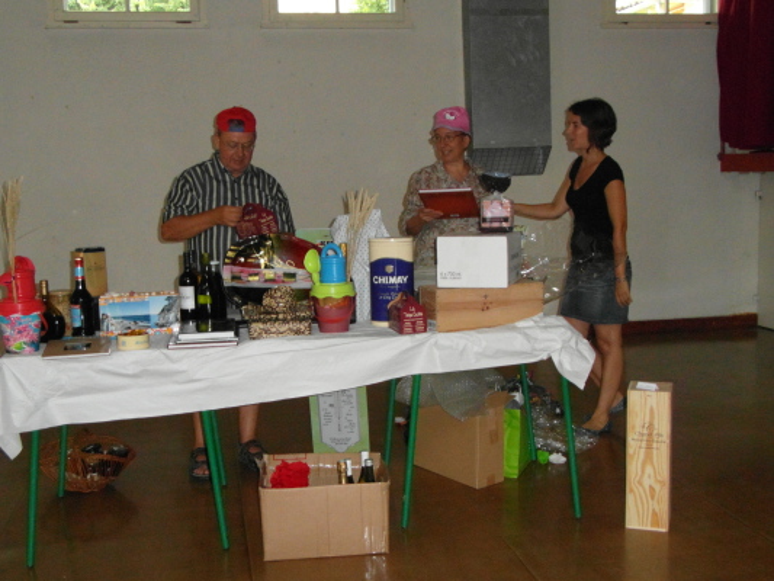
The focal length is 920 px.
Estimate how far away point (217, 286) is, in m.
3.709
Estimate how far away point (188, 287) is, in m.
3.603
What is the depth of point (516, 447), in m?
4.119
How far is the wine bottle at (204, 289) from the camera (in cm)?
367.6
